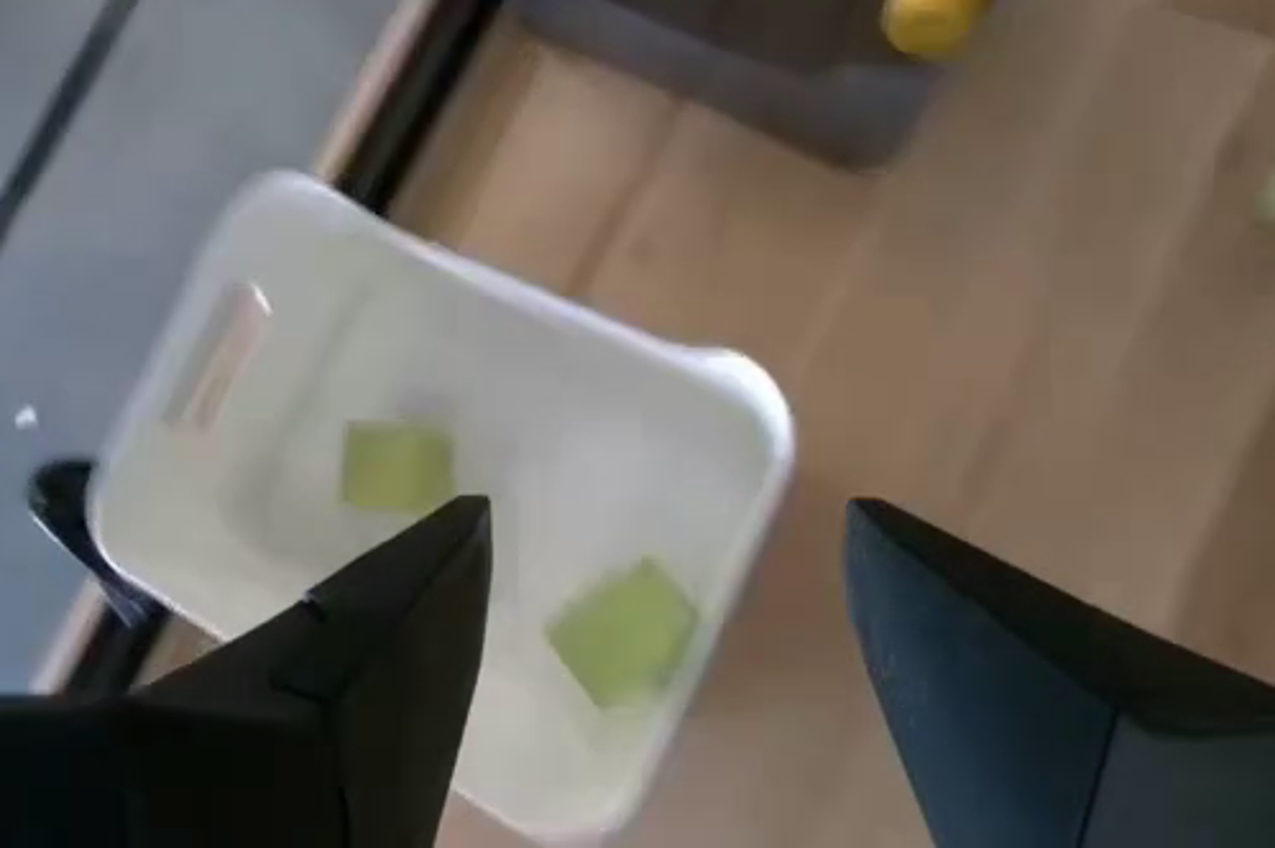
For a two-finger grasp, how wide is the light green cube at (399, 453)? 0.040 metres
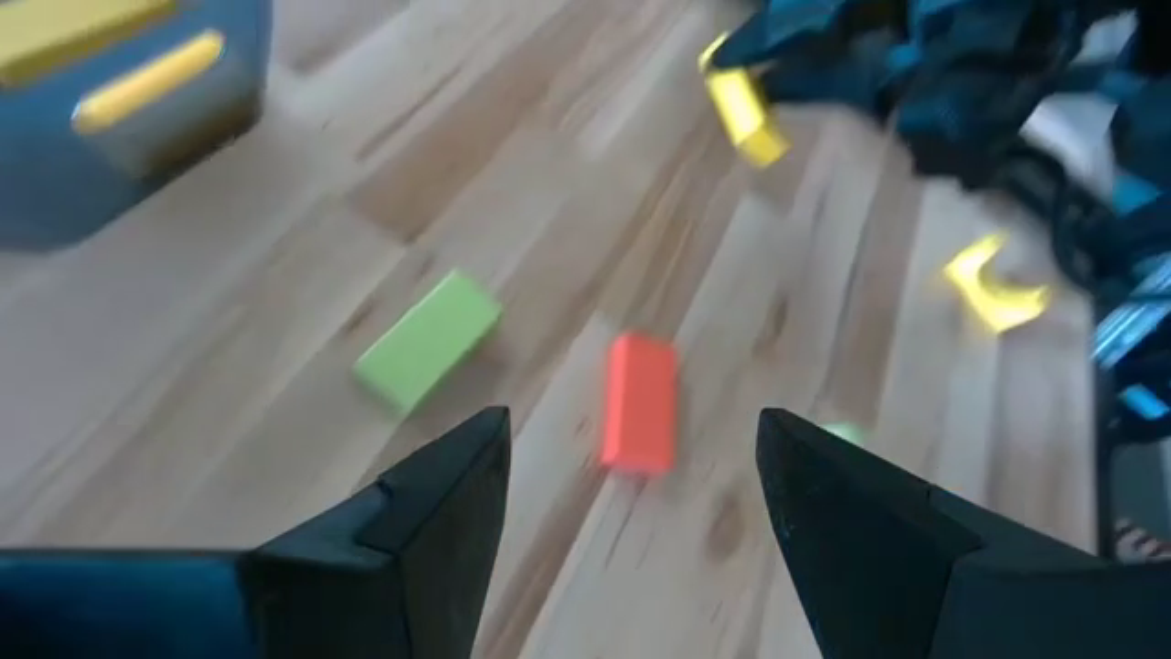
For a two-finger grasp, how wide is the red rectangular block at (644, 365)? 0.033 metres
